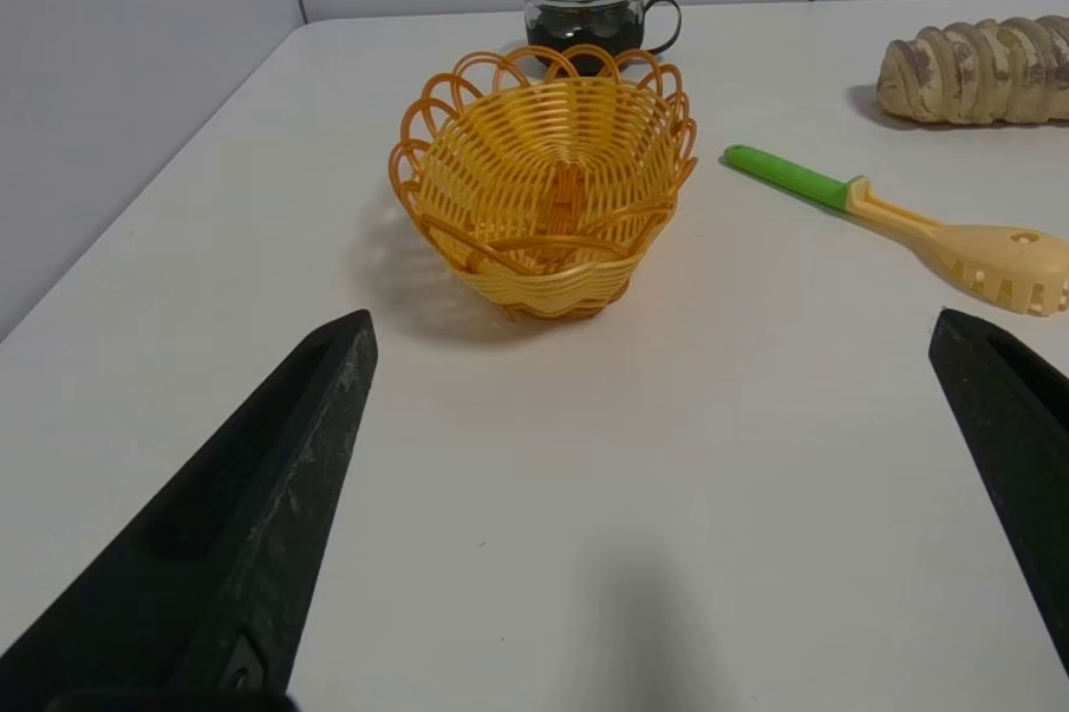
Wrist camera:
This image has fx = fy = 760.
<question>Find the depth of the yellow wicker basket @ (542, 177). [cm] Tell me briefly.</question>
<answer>Looking through the camera, the yellow wicker basket @ (542, 177) is about 35.7 centimetres away.</answer>
